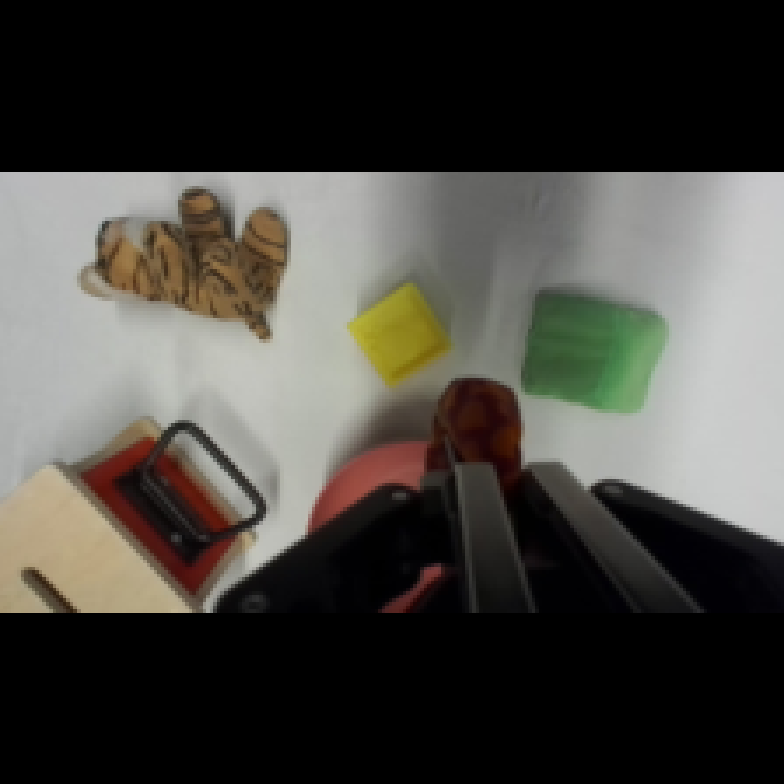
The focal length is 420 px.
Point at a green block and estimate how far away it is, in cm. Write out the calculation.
Pixel: (596, 351)
Edges: (580, 403), (604, 300)
Apparent size = sqrt((604 - 580)^2 + (403 - 300)^2) = 106 px
Actual size ≈ 7.5 cm
Depth = focal length * actual size / apparent size = 420 * 7.5 / 106 = 29.7 cm
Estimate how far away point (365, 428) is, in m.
0.366
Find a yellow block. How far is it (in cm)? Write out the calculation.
Pixel: (400, 330)
Edges: (379, 304), (422, 368)
Apparent size = sqrt((422 - 379)^2 + (368 - 304)^2) = 77 px
Actual size ≈ 5.4 cm
Depth = focal length * actual size / apparent size = 420 * 5.4 / 77 = 29.5 cm
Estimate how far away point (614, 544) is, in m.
0.084
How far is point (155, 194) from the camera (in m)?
0.332
